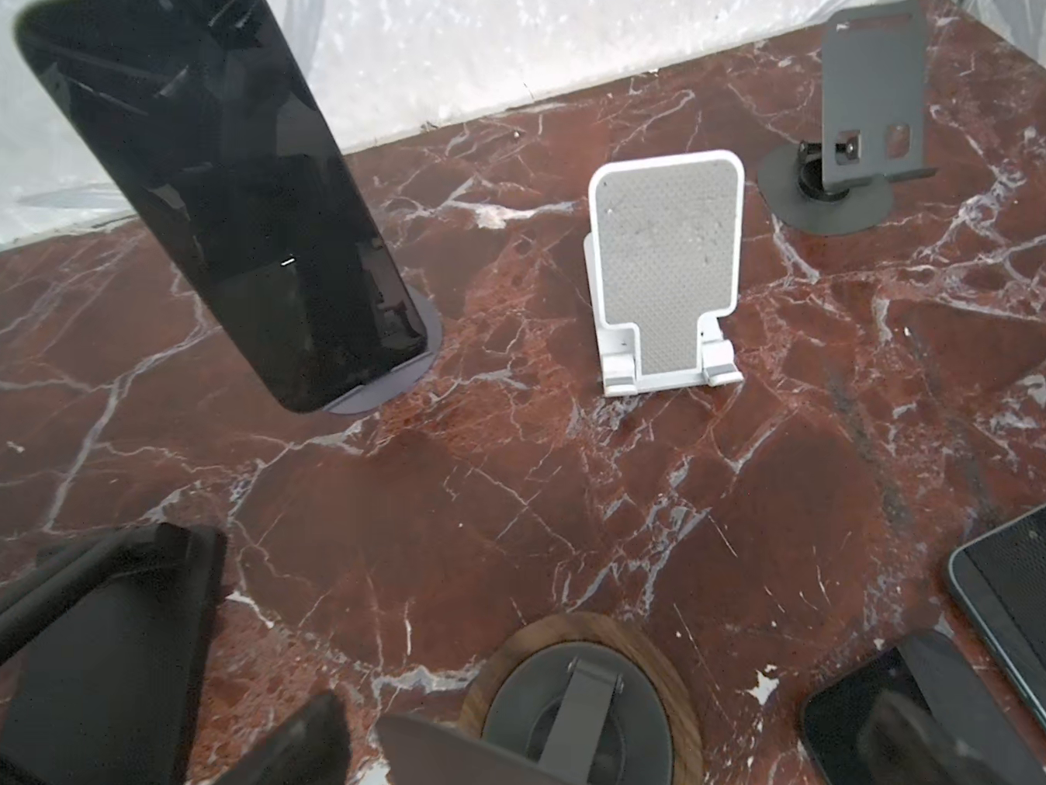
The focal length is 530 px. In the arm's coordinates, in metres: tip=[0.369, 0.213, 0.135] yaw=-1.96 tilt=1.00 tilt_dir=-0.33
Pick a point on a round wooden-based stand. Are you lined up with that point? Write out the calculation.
Round wooden-based stand: at (648, 762)
Going straight down, the gripper lands at: (624, 735)
Gap right in the image: about 0.008 m
Gap up in the image: about -0.009 m
Image right, in the arm's axes = (cos(yaw), sin(yaw)) = (cos(-1.96), sin(-1.96)) = (-0.379, -0.925)
Image up, in the arm's axes = (-sin(yaw), cos(yaw)) = (0.925, -0.379)
Move = gap right * image right + gap up * image up = 0.008 * (-0.379, -0.925) + (-0.009) * (0.925, -0.379) = (-0.011, -0.004) m
Goal = tip + move = (0.369, 0.213) + (-0.011, -0.004) = (0.358, 0.209) m
Distance to move = sqrt((-0.011)^2 + (-0.004)^2) = 0.012 m
Lined up (within 0.02 m)? 0.012 < 0.02, so yes
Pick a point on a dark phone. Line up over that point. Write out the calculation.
Dark phone: at (162, 60)
Going straight down, the gripper lands at: (624, 735)
Gap right in the image: about -0.139 m
Gap up in the image: about 0.178 m
Image right, in the arm's axes = (cos(yaw), sin(yaw)) = (cos(-1.96), sin(-1.96)) = (-0.379, -0.925)
Image up, in the arm's axes = (-sin(yaw), cos(yaw)) = (0.925, -0.379)
Move = gap right * image right + gap up * image up = -0.139 * (-0.379, -0.925) + 0.178 * (0.925, -0.379) = (0.217, 0.061) m
Goal = tip + move = (0.369, 0.213) + (0.217, 0.061) = (0.586, 0.274) m
Distance to move = sqrt(0.217^2 + 0.061^2) = 0.225 m
Lined up before moving (within 0.02 m)? 0.225 >= 0.02, so no
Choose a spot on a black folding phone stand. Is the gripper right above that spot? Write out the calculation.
Black folding phone stand: at (824, 180)
Going straight down, the gripper lands at: (624, 735)
Gap right in the image: about 0.119 m
Gap up in the image: about 0.249 m
Image right, in the arm's axes = (cos(yaw), sin(yaw)) = (cos(-1.96), sin(-1.96)) = (-0.379, -0.925)
Image up, in the arm's axes = (-sin(yaw), cos(yaw)) = (0.925, -0.379)
Move = gap right * image right + gap up * image up = 0.119 * (-0.379, -0.925) + 0.249 * (0.925, -0.379) = (0.185, -0.204) m
Goal = tip + move = (0.369, 0.213) + (0.185, -0.204) = (0.554, 0.009) m
Distance to move = sqrt(0.185^2 + (-0.204)^2) = 0.275 m
Lined up (within 0.02 m)? 0.275 >= 0.02, so no
